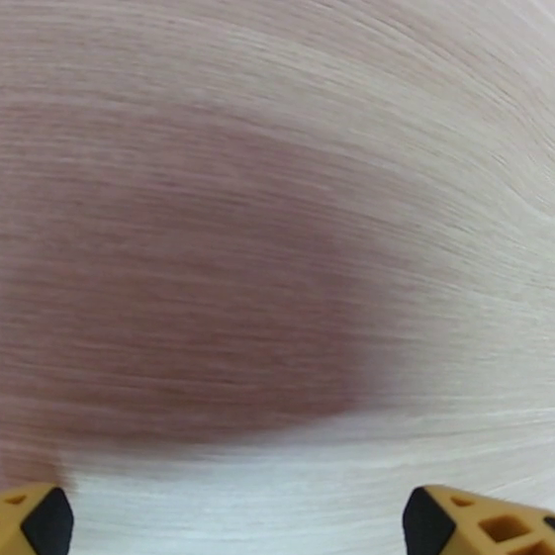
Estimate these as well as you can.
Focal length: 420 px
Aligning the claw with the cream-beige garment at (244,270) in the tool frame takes 0.1 cm to the right and 4.6 cm up.
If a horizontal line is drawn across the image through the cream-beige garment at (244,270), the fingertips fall below it.
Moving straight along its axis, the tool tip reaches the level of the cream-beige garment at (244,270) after 3.5 cm.
